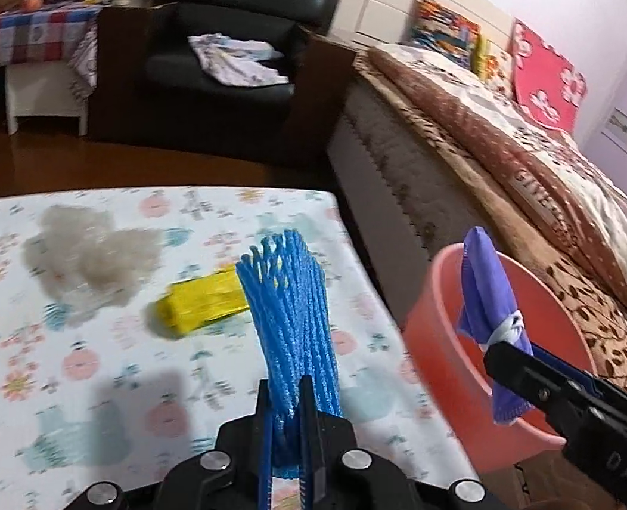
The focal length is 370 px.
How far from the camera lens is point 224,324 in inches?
9.20

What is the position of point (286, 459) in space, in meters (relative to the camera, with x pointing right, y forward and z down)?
(-0.007, 0.096, 0.060)

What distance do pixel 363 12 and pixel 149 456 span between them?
191.4 cm

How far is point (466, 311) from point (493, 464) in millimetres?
175

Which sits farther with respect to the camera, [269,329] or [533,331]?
[533,331]

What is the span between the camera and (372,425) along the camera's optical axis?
8.35 inches

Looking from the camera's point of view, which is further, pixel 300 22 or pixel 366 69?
pixel 300 22

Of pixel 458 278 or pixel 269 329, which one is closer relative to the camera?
pixel 269 329

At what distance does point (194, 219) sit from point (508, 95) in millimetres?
2013

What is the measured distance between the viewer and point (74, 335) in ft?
0.610

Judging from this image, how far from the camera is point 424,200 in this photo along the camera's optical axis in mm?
798

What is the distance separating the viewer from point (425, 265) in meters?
0.765

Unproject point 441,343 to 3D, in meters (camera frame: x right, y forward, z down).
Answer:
(0.093, 0.247, 0.061)

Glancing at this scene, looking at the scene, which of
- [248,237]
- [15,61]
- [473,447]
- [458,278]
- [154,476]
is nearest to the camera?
[154,476]

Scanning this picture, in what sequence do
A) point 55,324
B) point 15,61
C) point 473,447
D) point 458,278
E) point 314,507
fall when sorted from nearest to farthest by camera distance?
point 314,507
point 55,324
point 473,447
point 458,278
point 15,61

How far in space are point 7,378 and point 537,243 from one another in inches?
26.38

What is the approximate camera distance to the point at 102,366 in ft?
0.590

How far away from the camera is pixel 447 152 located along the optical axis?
737mm

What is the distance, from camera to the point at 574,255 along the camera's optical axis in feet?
1.681

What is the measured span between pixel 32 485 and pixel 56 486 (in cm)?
1.4

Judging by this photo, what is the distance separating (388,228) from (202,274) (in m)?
0.736

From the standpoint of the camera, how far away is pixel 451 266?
0.344 m

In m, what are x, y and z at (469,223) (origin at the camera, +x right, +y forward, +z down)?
(0.296, 0.652, -0.065)
